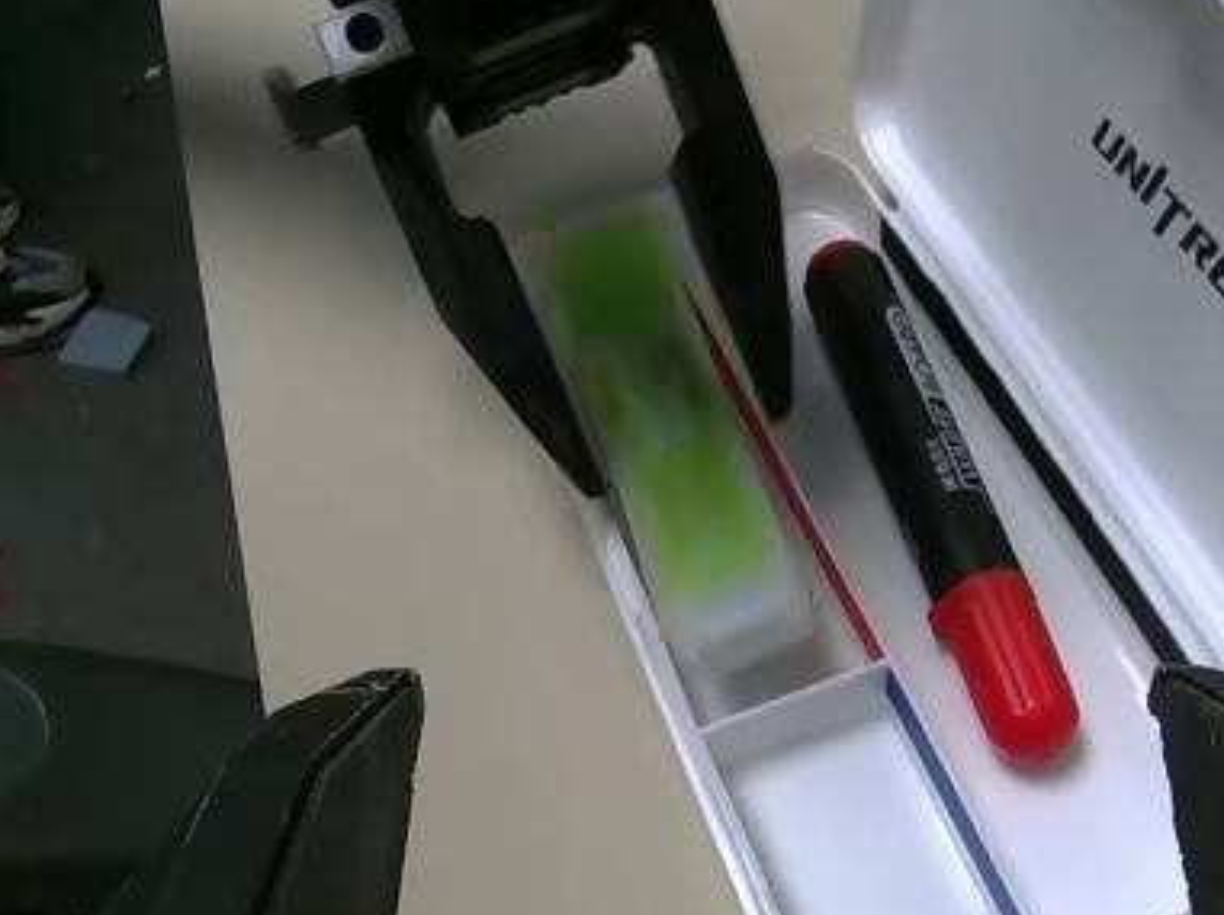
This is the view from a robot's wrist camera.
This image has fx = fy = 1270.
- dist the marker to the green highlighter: 5cm
